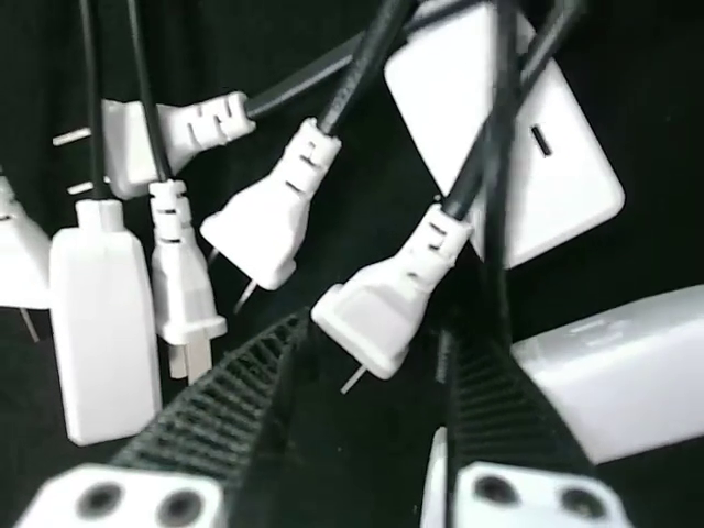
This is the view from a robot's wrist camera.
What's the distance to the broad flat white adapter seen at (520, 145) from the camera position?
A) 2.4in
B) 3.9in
B
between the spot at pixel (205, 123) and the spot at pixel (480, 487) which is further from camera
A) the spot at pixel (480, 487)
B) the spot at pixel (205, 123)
B
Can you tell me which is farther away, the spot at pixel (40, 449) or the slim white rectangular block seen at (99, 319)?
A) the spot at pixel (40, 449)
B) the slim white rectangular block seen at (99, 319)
A
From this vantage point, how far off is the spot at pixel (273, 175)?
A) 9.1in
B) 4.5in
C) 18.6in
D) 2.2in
B
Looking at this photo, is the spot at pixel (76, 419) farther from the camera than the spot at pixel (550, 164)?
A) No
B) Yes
B
